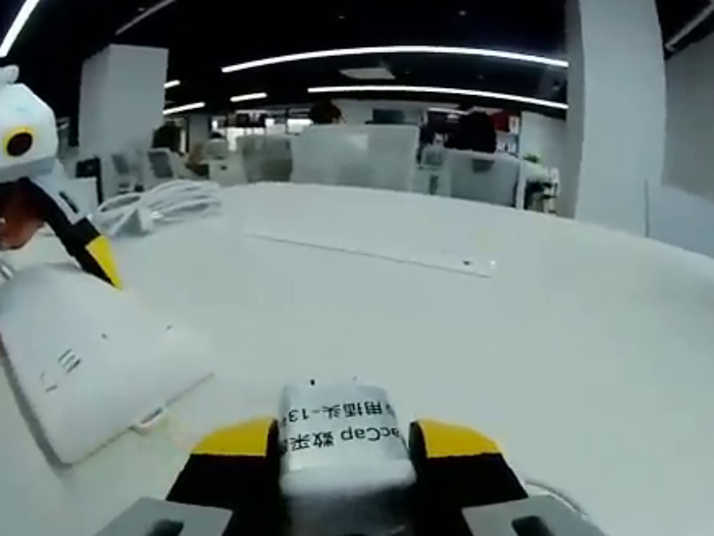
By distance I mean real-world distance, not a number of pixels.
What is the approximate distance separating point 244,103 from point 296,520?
576.1 cm

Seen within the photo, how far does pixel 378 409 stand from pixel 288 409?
0.028 metres

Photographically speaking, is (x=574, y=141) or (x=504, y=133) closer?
(x=574, y=141)

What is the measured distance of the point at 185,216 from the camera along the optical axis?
0.507 meters

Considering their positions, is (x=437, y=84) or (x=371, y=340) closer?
(x=371, y=340)

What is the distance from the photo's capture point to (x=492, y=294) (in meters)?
0.276

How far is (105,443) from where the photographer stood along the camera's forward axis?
101 mm

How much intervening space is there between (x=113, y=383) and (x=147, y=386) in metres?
0.016

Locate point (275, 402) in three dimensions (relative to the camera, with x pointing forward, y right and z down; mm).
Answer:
(146, -37, 61)

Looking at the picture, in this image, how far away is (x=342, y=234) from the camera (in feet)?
1.423

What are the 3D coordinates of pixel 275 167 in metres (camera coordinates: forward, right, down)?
(1.886, -0.464, -0.579)

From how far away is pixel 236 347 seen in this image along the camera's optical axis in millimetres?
186

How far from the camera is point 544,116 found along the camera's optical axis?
170.17 inches

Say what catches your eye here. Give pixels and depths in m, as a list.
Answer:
- charger (343, 456): 0.081 m

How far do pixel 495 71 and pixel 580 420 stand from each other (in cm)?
547.1

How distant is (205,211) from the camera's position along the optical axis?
54.2cm

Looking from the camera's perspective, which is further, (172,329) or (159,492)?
(172,329)

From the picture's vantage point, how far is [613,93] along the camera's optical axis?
1655 millimetres
